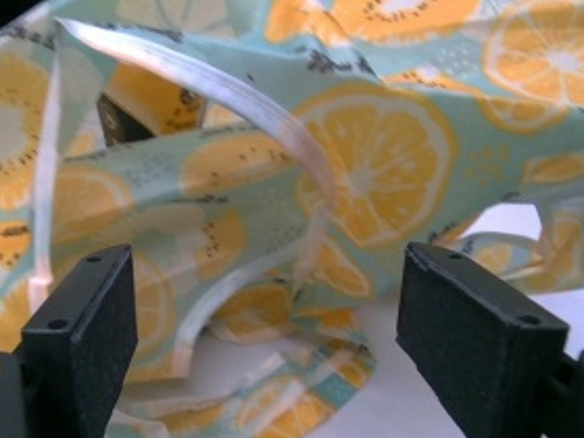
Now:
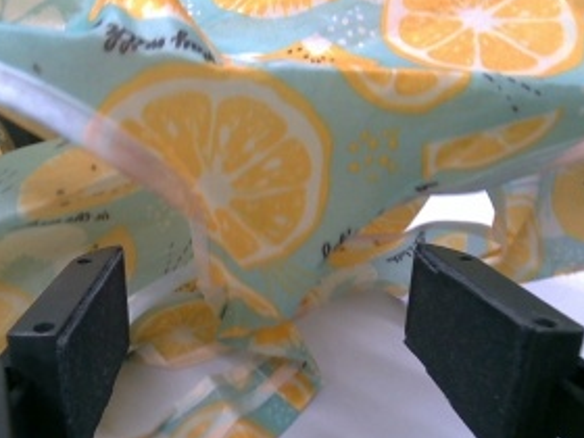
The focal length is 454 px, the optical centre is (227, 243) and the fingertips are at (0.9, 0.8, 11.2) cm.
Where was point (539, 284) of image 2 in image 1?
[577, 293]
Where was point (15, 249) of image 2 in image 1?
[148, 221]
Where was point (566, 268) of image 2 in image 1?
out of view
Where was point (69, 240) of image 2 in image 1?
[191, 218]
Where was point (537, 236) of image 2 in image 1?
[581, 250]
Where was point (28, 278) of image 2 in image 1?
[153, 248]
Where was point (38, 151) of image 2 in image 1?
[185, 140]
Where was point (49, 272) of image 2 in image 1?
[170, 245]
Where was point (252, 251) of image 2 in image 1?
[372, 235]
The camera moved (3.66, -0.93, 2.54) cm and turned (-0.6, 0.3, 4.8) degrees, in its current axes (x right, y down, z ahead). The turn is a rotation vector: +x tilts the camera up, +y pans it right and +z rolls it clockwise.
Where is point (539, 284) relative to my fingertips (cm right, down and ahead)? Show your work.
In image 1: (577, 293)
Lens distortion: small, but the parallax is too slight for a reliable depth
Depth ≈ 25.9 cm
Right of the camera ≈ 18.0 cm
Down from the camera ≈ 2.4 cm
From the fingertips = (right, down, depth) - fingertips = (18.0, 2.4, 25.9) - (0.9, 0.8, 11.2) = (17.1, 1.6, 14.7) cm
Would closing now pinch that exact spot? no
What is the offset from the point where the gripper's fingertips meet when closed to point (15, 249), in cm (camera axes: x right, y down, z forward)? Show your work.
In image 1: (148, 221)
Lens distortion: small
With the camera's turn undone = (148, 221) rotated by (0.6, -0.3, -4.8) degrees = (144, 223)
Shift in x = 144 - 15 = 129 px
Pixels from centre = 144 - 227 = -83 px
Depth = (focal length · move right - pixels from centre · move ahead) / shift = (454 · 3.66 - (-83) · 2.54) / 129 = (1661.64 - (-210.82)) / 129 = 1872.46 / 129 = 14.5 cm
Right of the camera = (x - centre x) · depth / focal length = (15 - 227) · 14.5 / 454 = -6.8 cm
Down from the camera = (y - centre y) · depth / focal length = (249 - 243) · 14.5 / 454 = 0.2 cm
From the fingertips = (right, down, depth) - fingertips = (-6.8, 0.2, 14.5) - (0.9, 0.8, 11.2) = (-7.7, -0.6, 3.3) cm
Would closing now pinch that exact spot? no
